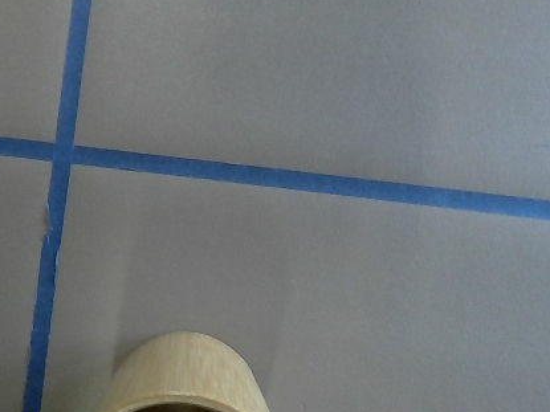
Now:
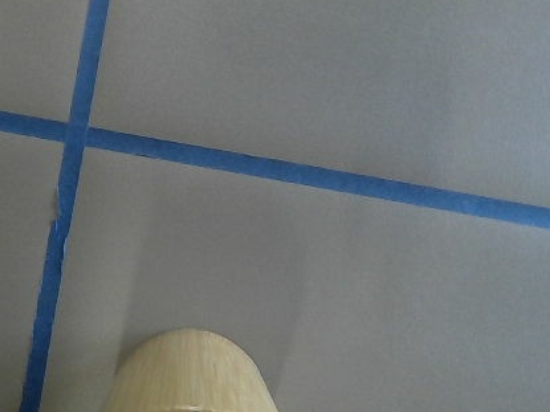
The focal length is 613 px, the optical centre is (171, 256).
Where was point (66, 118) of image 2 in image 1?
[53, 138]
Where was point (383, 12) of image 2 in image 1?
[346, 22]
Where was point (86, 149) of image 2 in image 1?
[73, 166]
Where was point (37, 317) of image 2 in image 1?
[34, 329]
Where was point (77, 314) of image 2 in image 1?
[72, 324]
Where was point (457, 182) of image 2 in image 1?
[429, 177]
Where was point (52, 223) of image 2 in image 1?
[44, 238]
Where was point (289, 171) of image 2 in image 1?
[267, 176]
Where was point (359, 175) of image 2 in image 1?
[334, 176]
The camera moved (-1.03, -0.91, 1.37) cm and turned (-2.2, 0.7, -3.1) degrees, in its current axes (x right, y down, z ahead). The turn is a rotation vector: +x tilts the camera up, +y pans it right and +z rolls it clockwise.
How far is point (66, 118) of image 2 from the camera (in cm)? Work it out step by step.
Match in image 1: (53, 138)
Lens distortion: small
With the camera's turn undone = (53, 138) rotated by (2.2, -0.7, 3.1) degrees = (51, 107)
Parallax in x = 51 - 66 = -15 px
Pixels from centre = 51 - 171 = -120 px
Depth = (focal length × move right - pixels from centre × move ahead) / parallax = (613 × (-1.03) - (-120) × 1.37) / (-15) = (-631.39 - (-164.4)) / (-15) = -466.99 / (-15) = 31.1 cm
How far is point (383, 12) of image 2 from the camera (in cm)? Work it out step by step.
Match in image 1: (346, 22)
Lens distortion: small
With the camera's turn undone = (346, 22) rotated by (2.2, -0.7, 3.1) degrees = (354, 5)
Parallax in x = 354 - 383 = -29 px
Pixels from centre = 354 - 171 = 183 px
Depth = (focal length × move right - pixels from centre × move ahead) / parallax = (613 × (-1.03) - 183 × 1.37) / (-29) = (-631.39 - 250.71) / (-29) = -882.1 / (-29) = 30.4 cm
